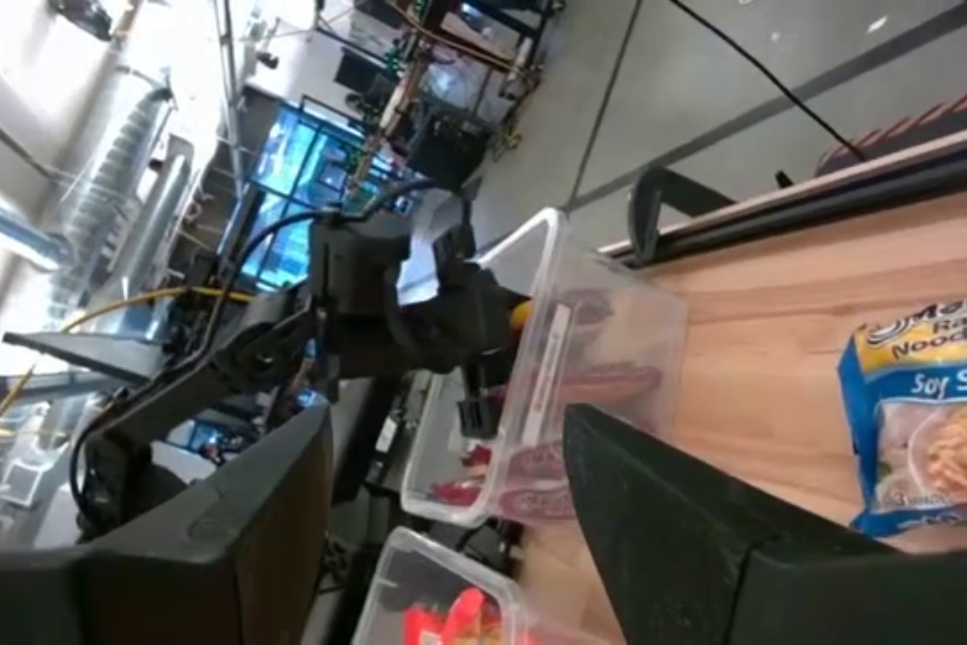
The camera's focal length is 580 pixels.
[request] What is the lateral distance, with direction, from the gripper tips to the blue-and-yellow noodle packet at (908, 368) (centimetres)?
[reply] 23.3 centimetres right
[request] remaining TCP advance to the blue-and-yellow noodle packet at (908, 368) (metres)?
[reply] About 0.155 metres
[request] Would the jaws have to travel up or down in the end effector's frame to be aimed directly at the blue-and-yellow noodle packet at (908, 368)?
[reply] Down
